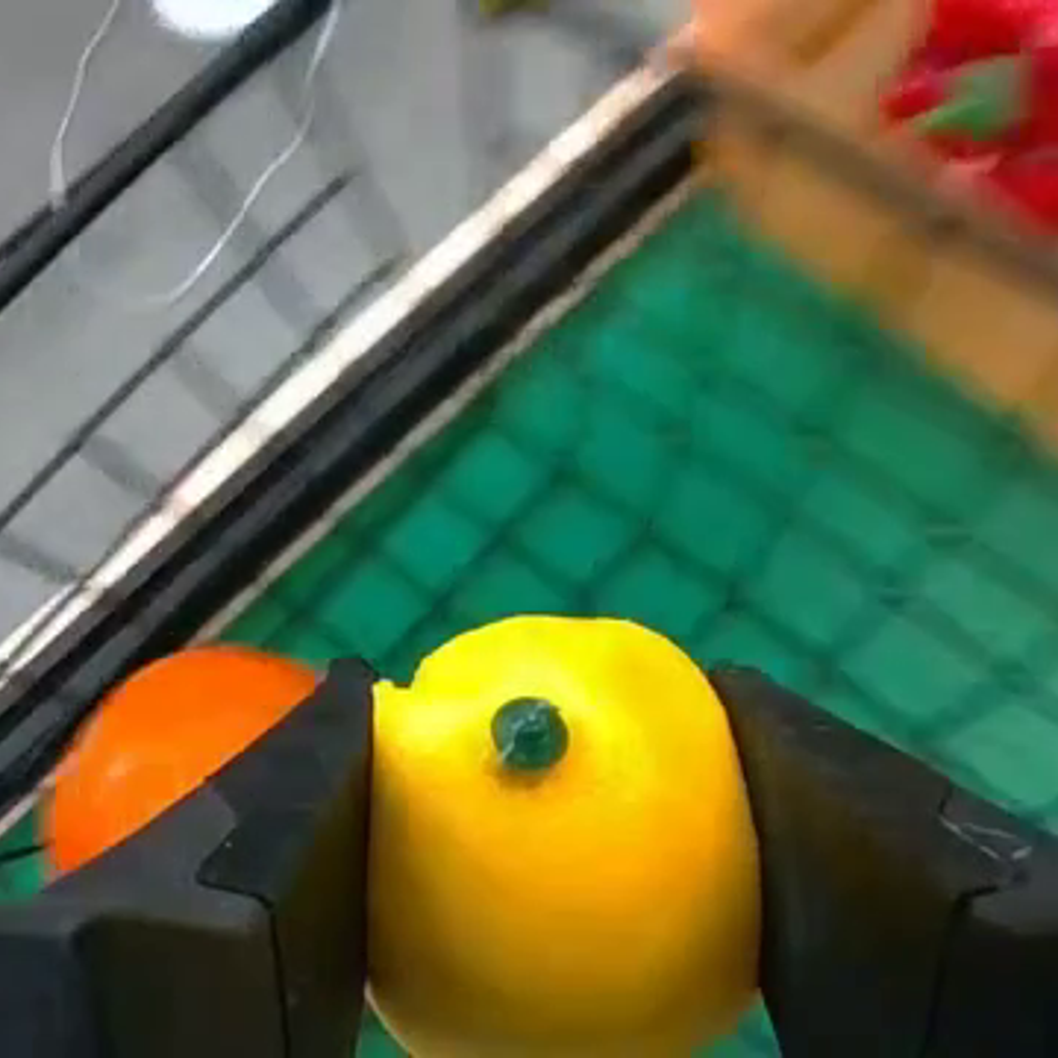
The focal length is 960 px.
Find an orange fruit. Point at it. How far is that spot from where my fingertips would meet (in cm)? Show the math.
Where the fingertips would meet: pixel (552, 704), depth: about 11.0 cm
Orange fruit: pixel (177, 733), depth: about 18.2 cm
Forward = object depth - fingertip depth = 18.2 - 11.0 = 7.2 cm
Right of the fingertips: about -6.5 cm
Down from the fingertips: about 1.8 cm
Total distance = sqrt(forward^2 + right^2 + down^2) = sqrt(7.2^2 + (-6.5)^2 + 1.8^2) = 9.9 cm
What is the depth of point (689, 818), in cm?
8.4
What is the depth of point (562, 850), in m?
0.081
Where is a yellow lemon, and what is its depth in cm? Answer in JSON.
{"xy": [542, 839], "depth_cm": 8.1}
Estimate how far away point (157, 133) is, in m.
0.161
